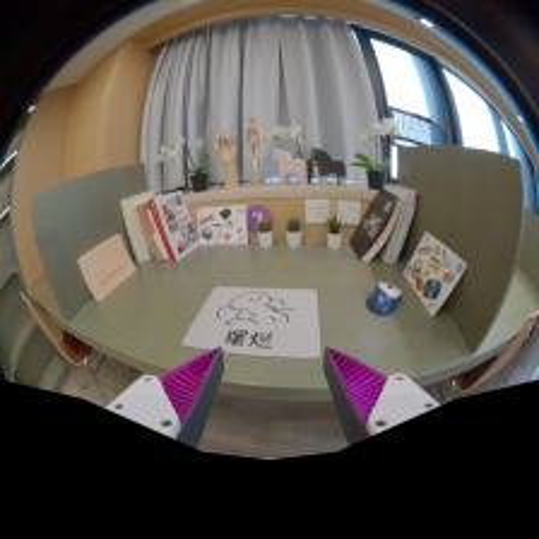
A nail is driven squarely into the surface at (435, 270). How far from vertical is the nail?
69°

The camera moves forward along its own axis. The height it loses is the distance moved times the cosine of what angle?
62°

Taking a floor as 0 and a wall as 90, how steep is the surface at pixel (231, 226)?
80°

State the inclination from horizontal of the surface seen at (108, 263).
75°

